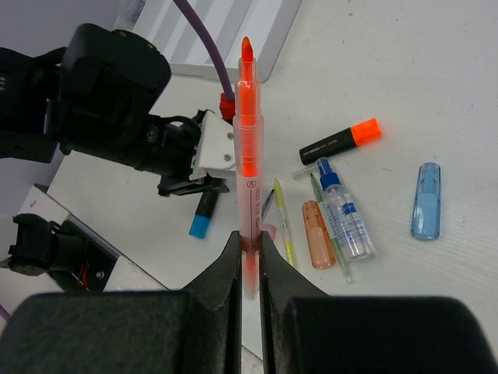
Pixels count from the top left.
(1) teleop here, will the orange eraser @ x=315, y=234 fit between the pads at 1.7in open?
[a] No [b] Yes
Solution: b
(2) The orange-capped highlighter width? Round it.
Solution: 1in
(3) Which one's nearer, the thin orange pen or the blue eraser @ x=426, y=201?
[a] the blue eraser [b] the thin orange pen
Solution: b
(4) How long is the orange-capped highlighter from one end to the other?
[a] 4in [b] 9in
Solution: a
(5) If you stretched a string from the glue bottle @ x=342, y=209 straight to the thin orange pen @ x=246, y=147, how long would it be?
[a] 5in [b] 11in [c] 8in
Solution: b
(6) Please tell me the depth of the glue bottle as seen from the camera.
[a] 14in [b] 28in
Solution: a
